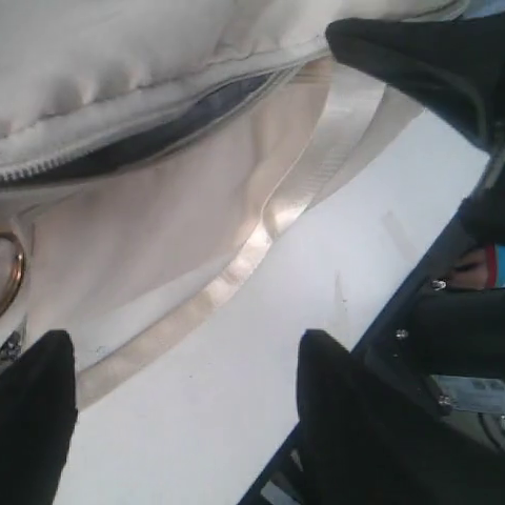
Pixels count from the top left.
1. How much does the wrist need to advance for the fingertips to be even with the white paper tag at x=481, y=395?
24 centimetres
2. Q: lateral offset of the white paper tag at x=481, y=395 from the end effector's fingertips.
23 centimetres to the right
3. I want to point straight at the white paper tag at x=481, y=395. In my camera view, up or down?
down
